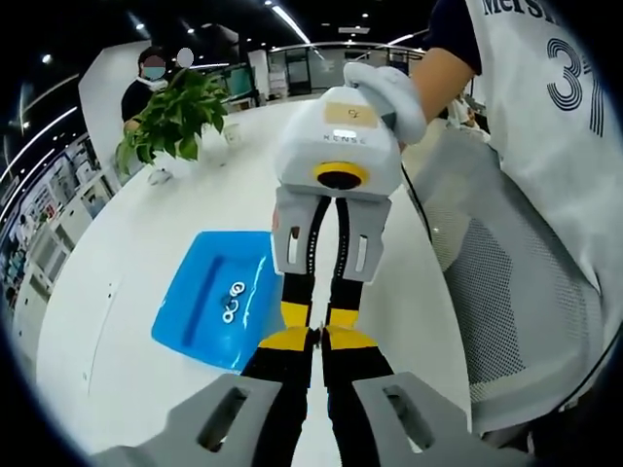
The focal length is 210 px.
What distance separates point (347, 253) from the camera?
14.7 cm

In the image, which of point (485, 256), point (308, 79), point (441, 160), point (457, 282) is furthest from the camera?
point (308, 79)

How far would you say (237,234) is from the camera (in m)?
0.26

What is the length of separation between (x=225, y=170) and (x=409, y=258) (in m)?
0.53

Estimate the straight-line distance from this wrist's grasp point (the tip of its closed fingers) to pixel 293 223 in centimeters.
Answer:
7.8

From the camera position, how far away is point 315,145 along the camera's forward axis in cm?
8.6

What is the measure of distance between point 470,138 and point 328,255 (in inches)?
12.09

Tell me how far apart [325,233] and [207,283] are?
0.20 metres

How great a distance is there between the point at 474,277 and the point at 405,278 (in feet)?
0.41

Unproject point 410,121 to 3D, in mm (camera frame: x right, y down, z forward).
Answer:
(50, -60, 88)

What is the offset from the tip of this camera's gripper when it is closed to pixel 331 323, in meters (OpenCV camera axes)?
(0.008, 0.008, 0.026)

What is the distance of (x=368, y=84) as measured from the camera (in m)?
0.09

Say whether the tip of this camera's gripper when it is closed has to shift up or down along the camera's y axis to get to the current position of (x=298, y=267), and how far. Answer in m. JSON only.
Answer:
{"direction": "up", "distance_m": 0.034}

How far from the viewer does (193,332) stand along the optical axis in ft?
0.69

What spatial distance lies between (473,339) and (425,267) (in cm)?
13.7

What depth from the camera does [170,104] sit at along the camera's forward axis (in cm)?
35.4

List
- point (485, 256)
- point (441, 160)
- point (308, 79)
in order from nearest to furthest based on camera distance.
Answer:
1. point (485, 256)
2. point (441, 160)
3. point (308, 79)

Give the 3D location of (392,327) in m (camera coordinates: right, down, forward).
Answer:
(0.087, 0.105, 0.204)

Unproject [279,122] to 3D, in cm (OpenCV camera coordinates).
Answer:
(-17.4, -54.9, 89.0)

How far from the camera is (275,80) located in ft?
16.29

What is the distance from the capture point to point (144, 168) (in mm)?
786

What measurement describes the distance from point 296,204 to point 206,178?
0.50 m

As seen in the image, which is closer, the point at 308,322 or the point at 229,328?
the point at 308,322

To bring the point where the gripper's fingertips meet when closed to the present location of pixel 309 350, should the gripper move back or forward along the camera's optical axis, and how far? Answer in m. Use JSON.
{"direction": "back", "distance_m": 0.029}

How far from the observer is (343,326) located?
0.462ft

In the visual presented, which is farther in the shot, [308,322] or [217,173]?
[217,173]

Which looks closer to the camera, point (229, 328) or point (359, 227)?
point (359, 227)
